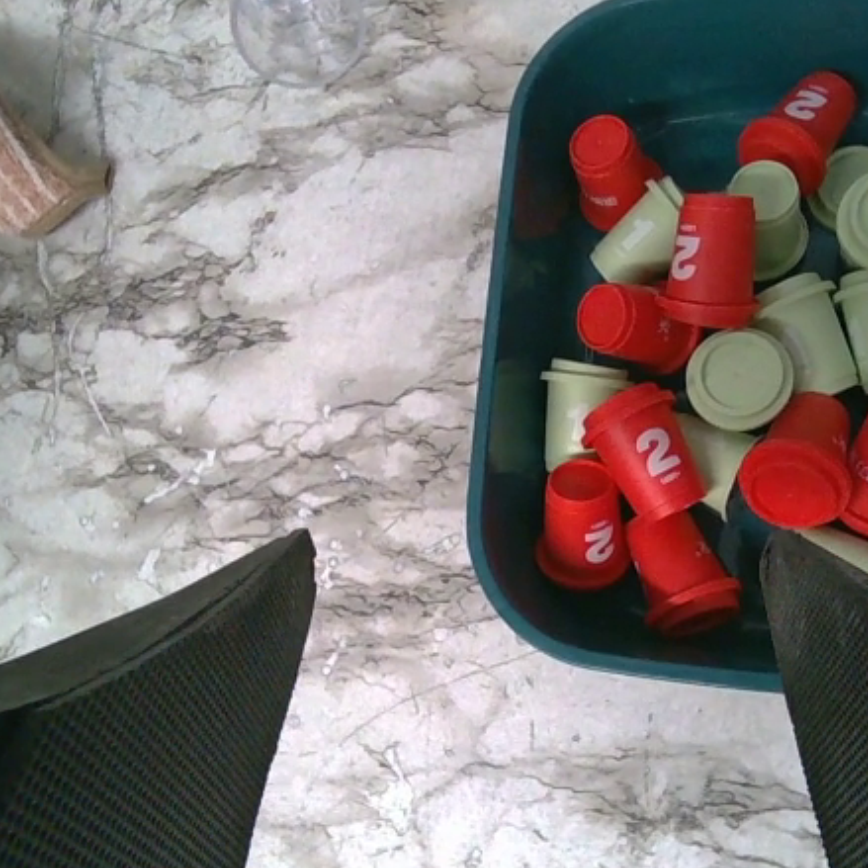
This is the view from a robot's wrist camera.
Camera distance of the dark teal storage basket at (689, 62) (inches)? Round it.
12
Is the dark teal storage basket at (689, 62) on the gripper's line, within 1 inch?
No.
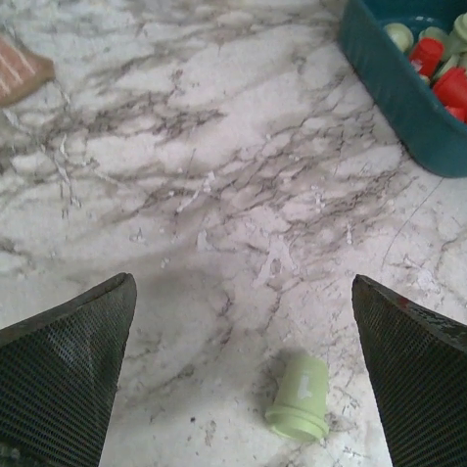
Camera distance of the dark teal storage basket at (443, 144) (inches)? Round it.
12
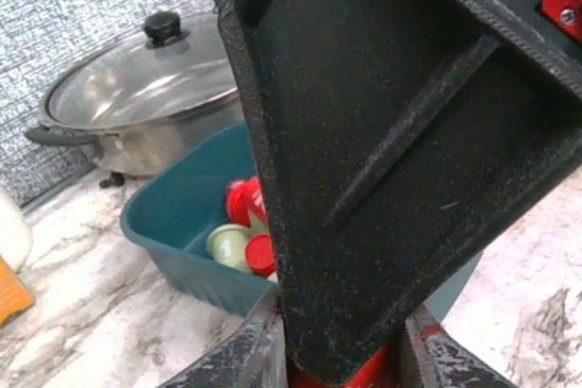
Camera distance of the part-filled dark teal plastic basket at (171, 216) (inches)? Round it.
17
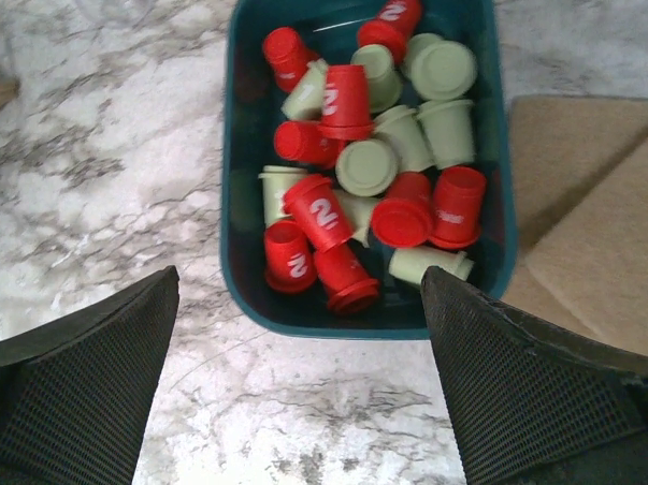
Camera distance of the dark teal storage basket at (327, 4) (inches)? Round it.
12
